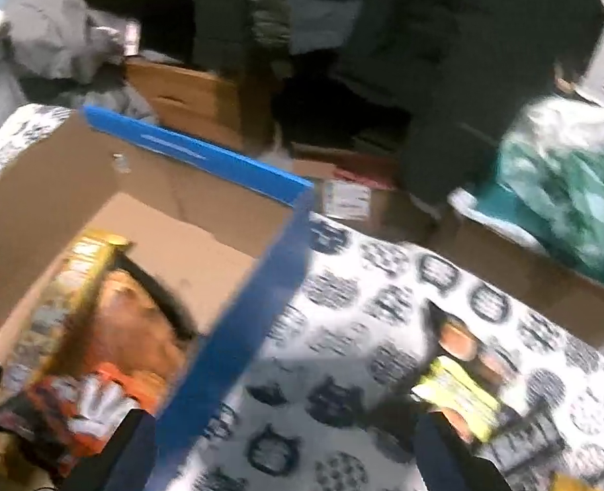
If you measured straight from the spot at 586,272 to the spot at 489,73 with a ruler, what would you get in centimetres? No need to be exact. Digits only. 26
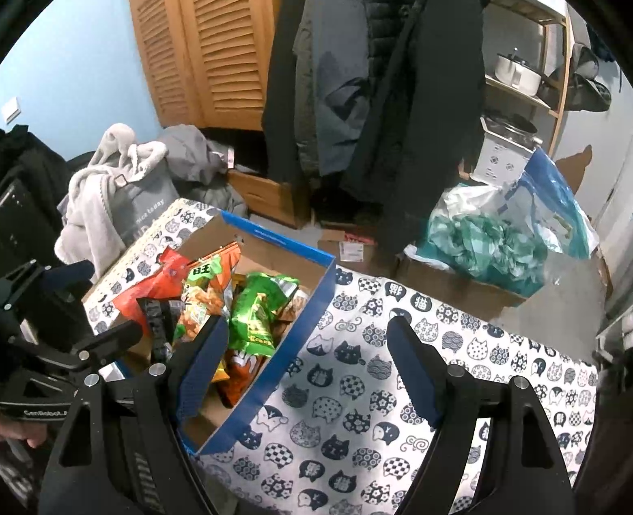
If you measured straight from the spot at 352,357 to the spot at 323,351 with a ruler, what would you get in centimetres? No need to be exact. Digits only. 5
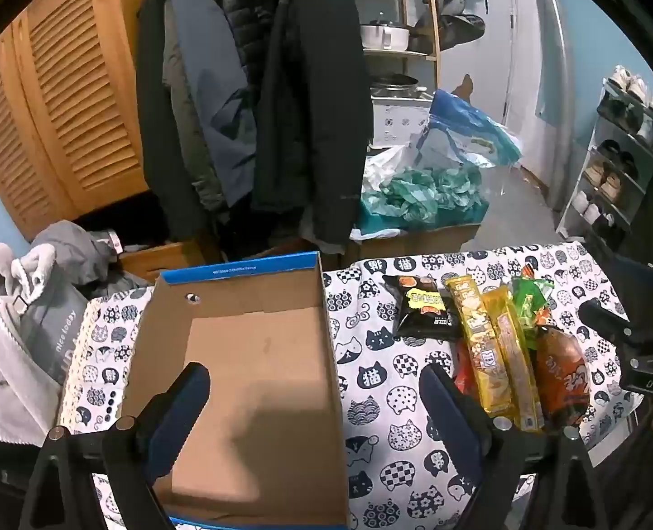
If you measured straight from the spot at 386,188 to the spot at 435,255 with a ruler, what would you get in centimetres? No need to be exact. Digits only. 23
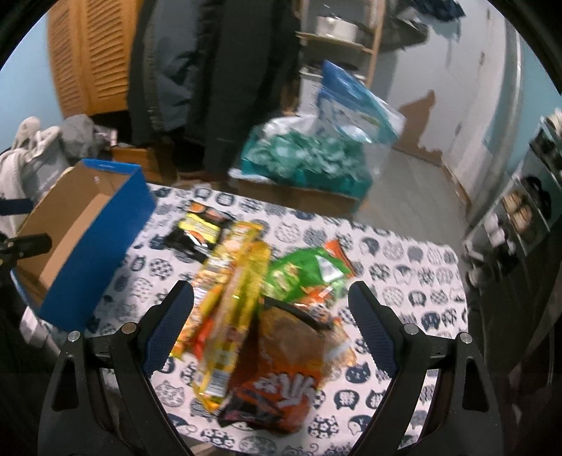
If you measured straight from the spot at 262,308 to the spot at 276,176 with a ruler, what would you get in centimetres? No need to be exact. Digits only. 38
